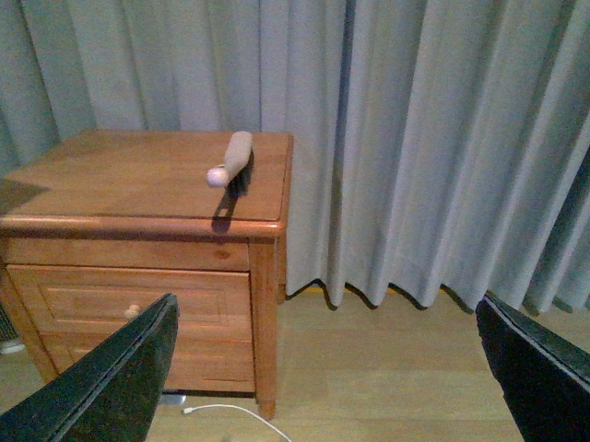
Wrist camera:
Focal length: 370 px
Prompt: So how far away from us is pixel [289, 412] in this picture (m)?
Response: Around 0.78m

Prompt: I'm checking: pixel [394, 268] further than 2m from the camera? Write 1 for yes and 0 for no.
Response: 0

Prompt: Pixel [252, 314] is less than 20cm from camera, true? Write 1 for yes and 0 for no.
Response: 0

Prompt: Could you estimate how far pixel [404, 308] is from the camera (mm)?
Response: Around 1066mm

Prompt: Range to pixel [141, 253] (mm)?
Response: Around 521mm

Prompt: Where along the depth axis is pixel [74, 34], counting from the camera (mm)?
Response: Around 722mm

